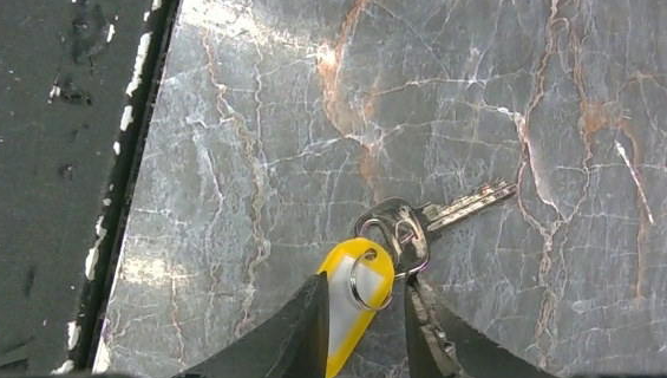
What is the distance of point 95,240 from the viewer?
0.145 m

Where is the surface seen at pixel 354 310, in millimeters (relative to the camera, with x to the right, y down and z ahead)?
(6, 36, 148)

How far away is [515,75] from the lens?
164 millimetres

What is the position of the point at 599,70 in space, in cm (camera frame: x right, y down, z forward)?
(9.0, -4.0, 16.9)

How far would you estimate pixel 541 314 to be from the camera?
0.168 metres

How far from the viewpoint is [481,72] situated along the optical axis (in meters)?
0.162

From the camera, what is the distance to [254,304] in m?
0.152

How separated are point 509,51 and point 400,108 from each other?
41mm

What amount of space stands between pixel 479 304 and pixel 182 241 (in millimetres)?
96

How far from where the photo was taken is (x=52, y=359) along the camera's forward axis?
0.143 m

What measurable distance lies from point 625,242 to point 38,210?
185 millimetres

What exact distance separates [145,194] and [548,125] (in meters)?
0.127

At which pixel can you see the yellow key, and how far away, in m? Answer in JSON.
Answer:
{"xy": [350, 301], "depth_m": 0.147}

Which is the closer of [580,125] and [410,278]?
[410,278]

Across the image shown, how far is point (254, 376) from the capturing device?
0.246ft

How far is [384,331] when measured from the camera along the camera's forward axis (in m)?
0.159

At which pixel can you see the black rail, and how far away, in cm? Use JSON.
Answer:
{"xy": [27, 177], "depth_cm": 14.1}

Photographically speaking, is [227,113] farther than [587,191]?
No
